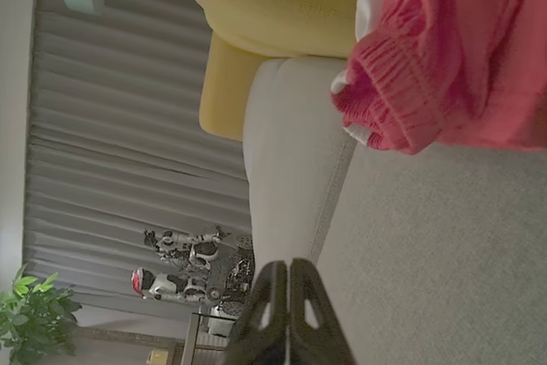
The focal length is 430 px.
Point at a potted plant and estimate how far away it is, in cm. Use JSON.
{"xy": [34, 309], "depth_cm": 345.3}
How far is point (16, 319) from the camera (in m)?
3.332
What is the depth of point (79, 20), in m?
3.431
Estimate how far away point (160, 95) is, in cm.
369.1
